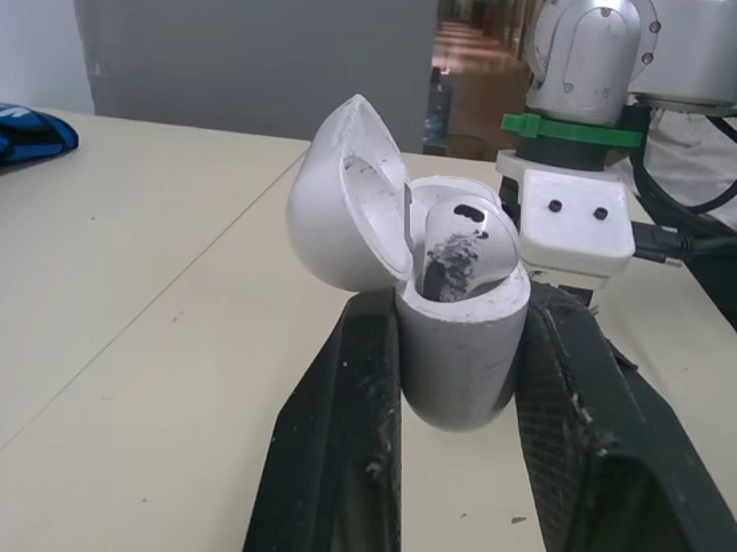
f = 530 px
> Consider the lid. Is the earbud to its right or its left in the image? Return JSON.
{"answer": "right"}
> Is the earbud under 0.03 meters across? Return JSON.
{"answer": true}
